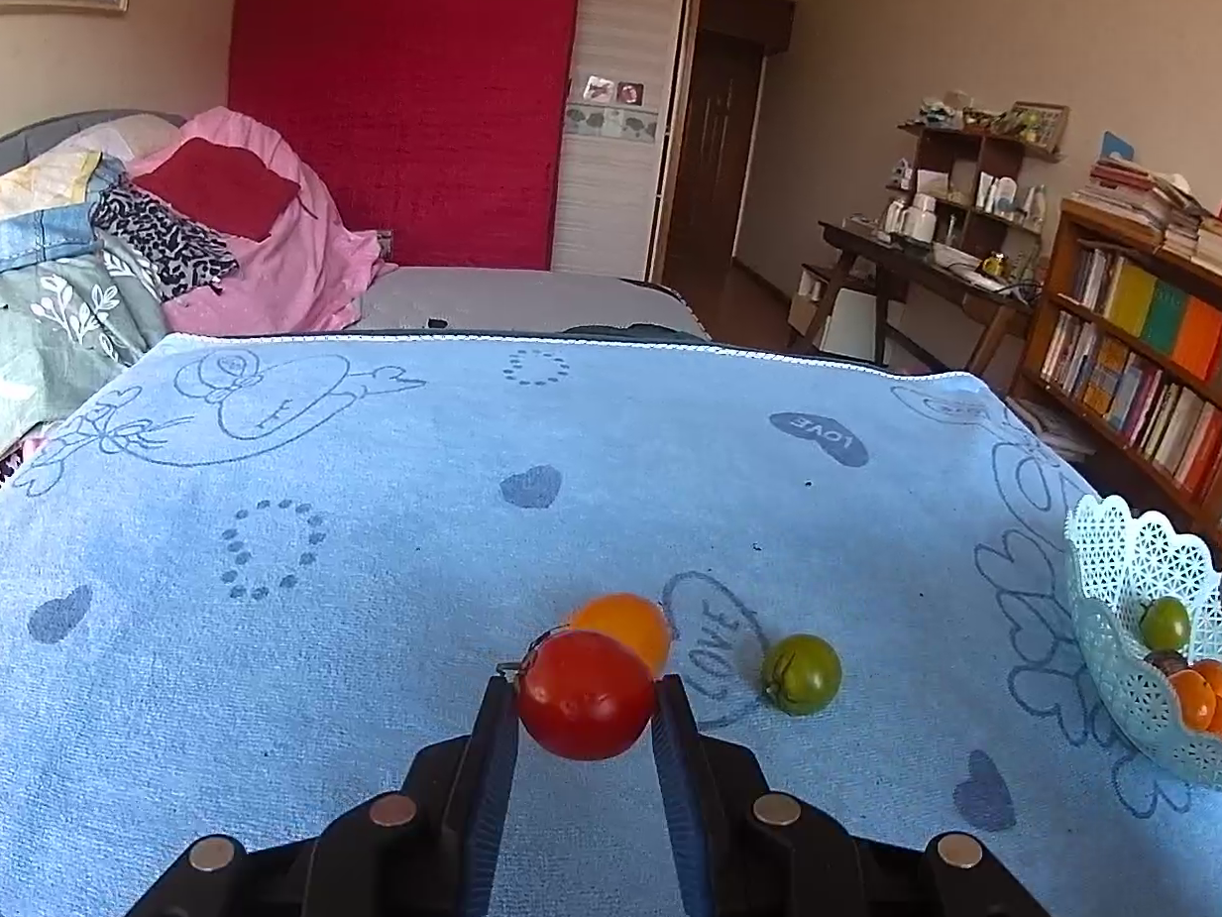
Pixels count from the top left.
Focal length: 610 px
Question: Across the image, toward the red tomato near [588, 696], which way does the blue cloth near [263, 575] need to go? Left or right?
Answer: right

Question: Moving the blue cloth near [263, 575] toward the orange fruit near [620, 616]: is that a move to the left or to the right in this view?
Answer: right

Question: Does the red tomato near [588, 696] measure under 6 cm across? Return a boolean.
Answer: true

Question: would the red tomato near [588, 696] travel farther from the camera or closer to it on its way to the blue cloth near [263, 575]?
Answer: farther

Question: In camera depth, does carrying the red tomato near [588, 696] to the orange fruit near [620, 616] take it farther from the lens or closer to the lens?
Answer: farther

